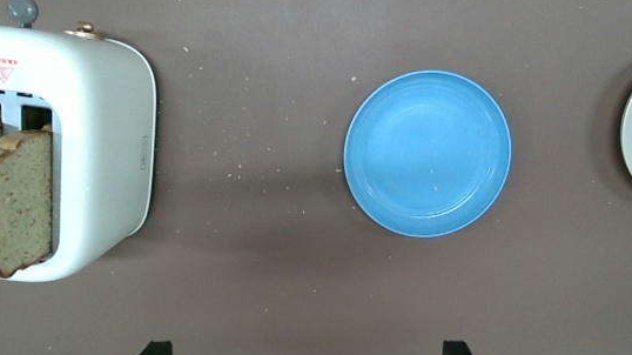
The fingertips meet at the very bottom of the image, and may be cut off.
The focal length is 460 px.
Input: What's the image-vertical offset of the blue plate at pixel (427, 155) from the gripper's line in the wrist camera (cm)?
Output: up: 5.5 centimeters
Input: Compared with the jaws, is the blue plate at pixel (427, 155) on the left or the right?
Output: right
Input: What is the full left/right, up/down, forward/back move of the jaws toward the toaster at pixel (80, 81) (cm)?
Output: left: 20.6 centimeters, then up: 12.3 centimeters, then forward: 22.5 centimeters
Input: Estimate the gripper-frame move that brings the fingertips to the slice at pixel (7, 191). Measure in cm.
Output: left: 23.9 centimeters, then up: 3.7 centimeters, then forward: 17.8 centimeters
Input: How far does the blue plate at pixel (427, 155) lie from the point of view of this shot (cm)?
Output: 55.7 centimeters
